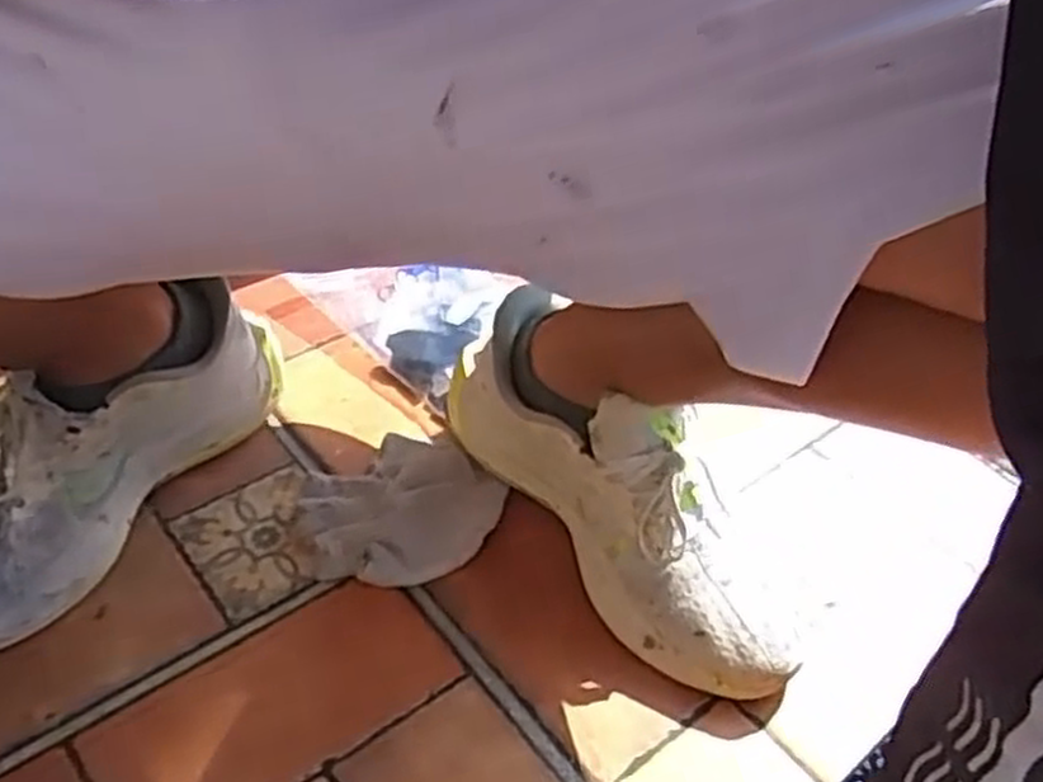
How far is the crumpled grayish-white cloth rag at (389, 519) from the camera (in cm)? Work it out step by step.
Edge pixels: (296, 507), (504, 507)
True size: about 13.3 cm
Size in pixels = 504 - 296 = 208 px
Focal length: about 940 px
Distance = focal length * true size / size in pixels = 940 * 13.3 / 208 = 60.1 cm
